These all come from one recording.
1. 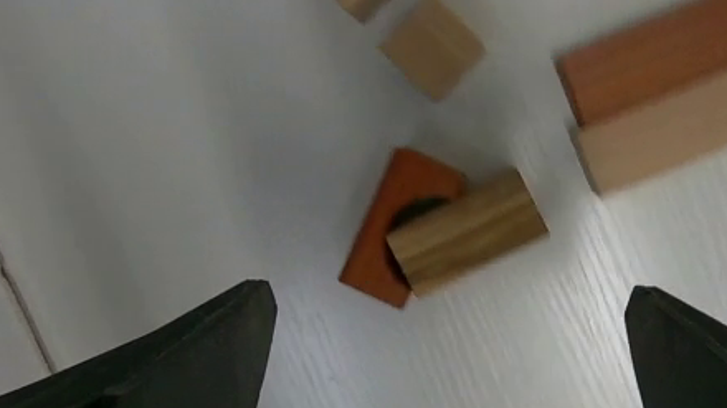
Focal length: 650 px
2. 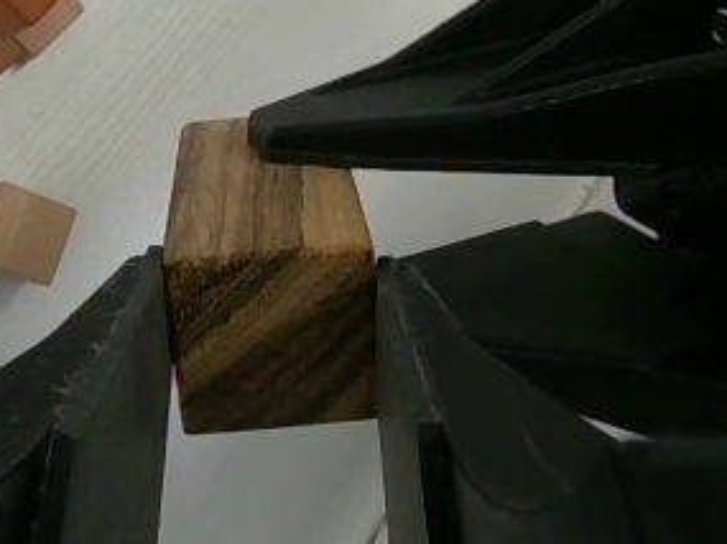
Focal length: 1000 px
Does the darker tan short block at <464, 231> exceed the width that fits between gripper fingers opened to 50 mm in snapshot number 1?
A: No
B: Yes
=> A
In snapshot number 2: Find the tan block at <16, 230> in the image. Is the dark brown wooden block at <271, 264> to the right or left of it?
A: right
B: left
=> A
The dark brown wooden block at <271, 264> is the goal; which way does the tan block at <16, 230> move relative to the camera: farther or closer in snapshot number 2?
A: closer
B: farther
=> A
